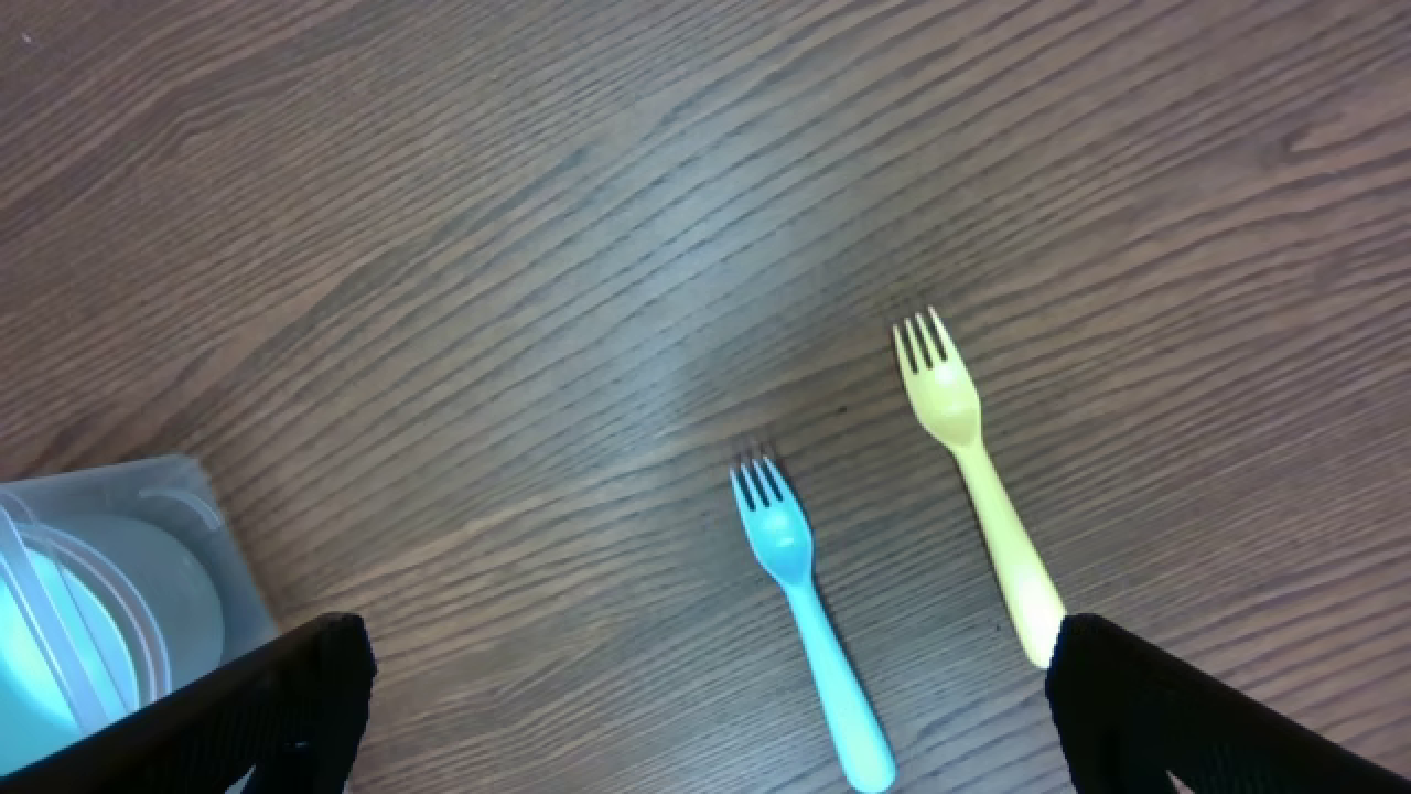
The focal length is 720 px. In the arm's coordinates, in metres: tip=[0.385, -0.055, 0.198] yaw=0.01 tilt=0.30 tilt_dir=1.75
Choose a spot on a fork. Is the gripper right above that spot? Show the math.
Fork: at (772, 514)
Where the gripper would land: (726, 414)
Offset right in the picture ≈ 0.020 m
Offset up in the picture ≈ -0.040 m
Picture right, in the arm's axes = (cos(yaw), sin(yaw)) = (cos(0.01), sin(0.01)) = (1.000, 0.010)
Picture up, in the arm's axes = (-sin(yaw), cos(yaw)) = (-0.010, 1.000)
Move = offset right · picture right + offset up · picture up = 0.020 · (1.000, 0.010) + (-0.040) · (-0.010, 1.000) = (0.020, -0.040) m
New position = tip + move = (0.385, -0.055) + (0.020, -0.040) = (0.405, -0.095) m
Length of the move = √(0.020² + (-0.040)²) = 0.045 m
Lined up (within 0.02 m)? 0.045 ≥ 0.02, so no
